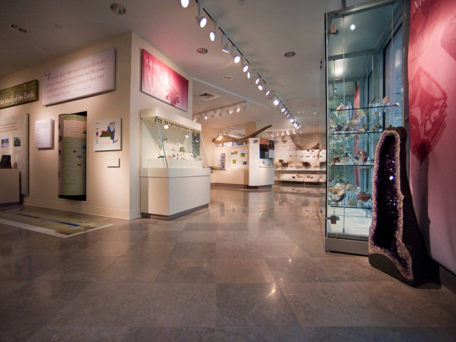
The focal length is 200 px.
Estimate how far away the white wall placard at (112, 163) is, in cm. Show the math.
Endpoints: (106, 162), (120, 162)
Physical size ≈ 28.1 cm
Size in the image = 120 - 106 = 14 px
Distance = focal length * physical size / size in the image = 200 * 28.1 / 14 = 401.4 cm
